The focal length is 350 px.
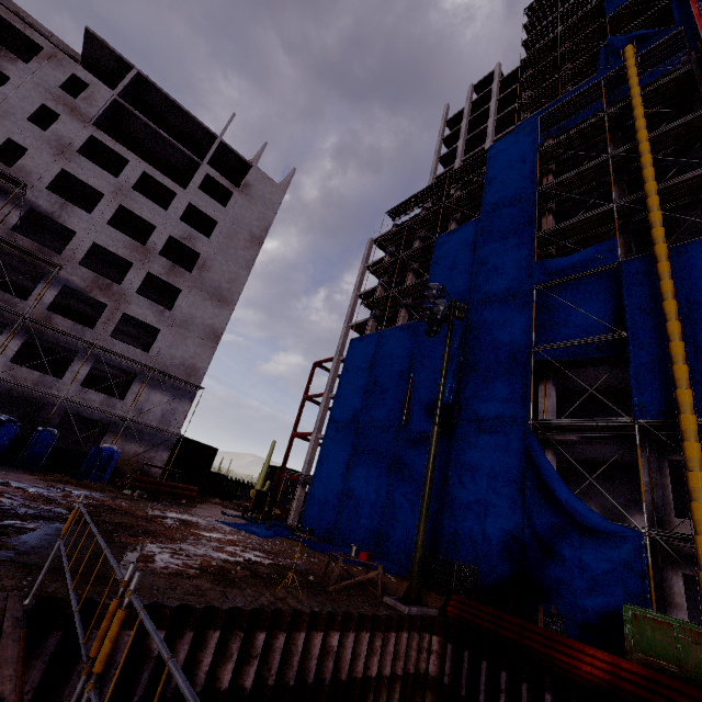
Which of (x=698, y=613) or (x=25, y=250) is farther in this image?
(x=25, y=250)

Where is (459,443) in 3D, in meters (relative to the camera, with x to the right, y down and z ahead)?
(5.85, 5.02, 19.02)

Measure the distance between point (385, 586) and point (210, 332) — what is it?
25.1 meters

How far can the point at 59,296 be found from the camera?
28.9m

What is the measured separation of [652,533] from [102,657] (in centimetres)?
1607

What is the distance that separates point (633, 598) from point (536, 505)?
13.0 ft

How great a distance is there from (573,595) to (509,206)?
22.4 metres

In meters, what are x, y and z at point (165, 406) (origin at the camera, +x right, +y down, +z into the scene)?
(-14.81, 4.41, 27.97)

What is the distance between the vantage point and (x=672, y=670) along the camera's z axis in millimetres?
8672

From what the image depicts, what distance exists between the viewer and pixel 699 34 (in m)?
19.5

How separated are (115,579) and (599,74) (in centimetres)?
4388

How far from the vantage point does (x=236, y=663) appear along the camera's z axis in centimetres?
662

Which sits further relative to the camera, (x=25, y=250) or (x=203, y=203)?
(x=203, y=203)

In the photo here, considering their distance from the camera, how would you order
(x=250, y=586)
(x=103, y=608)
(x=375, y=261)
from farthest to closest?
(x=375, y=261), (x=250, y=586), (x=103, y=608)

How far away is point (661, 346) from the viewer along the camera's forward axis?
1429cm

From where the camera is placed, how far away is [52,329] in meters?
23.7

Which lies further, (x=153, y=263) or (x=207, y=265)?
(x=207, y=265)

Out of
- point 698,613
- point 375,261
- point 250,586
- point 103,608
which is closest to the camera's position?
point 103,608

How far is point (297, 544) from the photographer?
61.2ft

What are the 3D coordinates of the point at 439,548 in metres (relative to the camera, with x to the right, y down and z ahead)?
(4.33, 9.71, 17.22)

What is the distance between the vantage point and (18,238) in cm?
2377

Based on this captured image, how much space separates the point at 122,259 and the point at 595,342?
111 feet

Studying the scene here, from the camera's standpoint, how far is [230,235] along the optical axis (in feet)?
112
